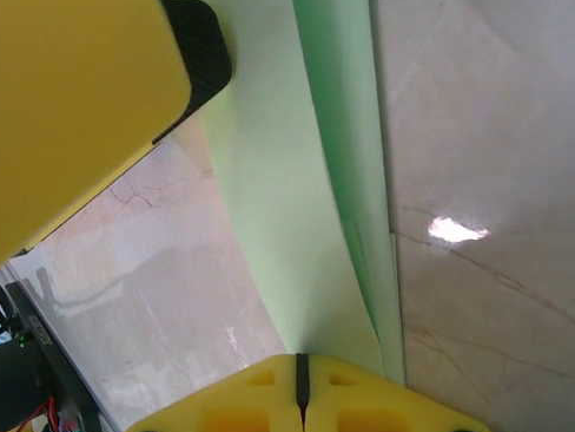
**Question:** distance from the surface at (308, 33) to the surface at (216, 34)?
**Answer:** Approximately 0.8in

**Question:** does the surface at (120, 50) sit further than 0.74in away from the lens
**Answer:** Yes

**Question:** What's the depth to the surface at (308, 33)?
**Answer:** Approximately 2.8in

